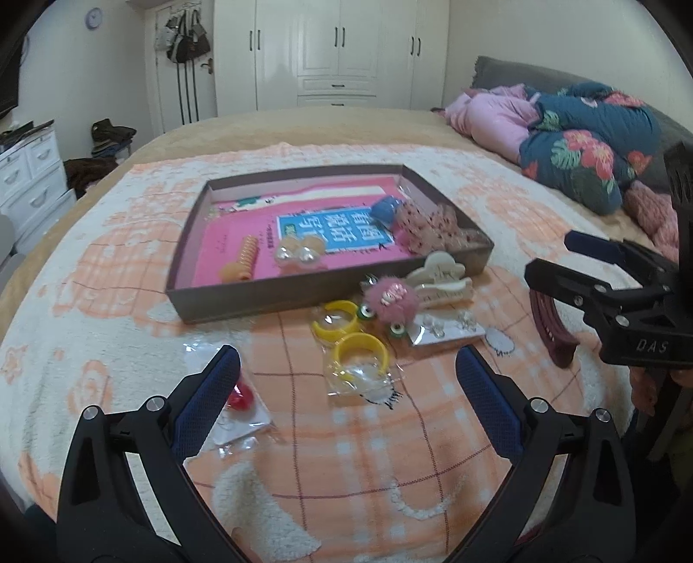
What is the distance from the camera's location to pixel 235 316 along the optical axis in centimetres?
20.2

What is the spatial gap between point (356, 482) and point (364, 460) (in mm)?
14

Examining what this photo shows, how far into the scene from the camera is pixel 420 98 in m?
2.344

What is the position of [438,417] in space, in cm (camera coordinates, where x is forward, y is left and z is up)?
(14.3, -5.8, -8.9)

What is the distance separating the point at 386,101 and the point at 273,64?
1219mm

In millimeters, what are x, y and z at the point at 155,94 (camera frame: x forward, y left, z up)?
(1961, 2236, 2126)

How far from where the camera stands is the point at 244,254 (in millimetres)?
241

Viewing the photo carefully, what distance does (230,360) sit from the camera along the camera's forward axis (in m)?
0.097

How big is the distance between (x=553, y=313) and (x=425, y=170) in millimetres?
366

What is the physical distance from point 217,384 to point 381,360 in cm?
11.4

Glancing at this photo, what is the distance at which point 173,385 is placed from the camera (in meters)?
0.147

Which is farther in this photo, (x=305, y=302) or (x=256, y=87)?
(x=256, y=87)

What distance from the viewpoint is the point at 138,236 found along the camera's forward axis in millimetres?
283

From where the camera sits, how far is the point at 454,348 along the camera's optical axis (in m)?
0.187

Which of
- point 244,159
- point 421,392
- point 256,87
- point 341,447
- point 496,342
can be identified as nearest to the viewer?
point 341,447

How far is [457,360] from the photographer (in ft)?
0.350

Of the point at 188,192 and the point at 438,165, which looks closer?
the point at 188,192

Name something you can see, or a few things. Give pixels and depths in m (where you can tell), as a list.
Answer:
- pink fluffy tie [390,299]
- orange spiral tie [245,260]
- shallow brown box [243,303]: 0.196 m
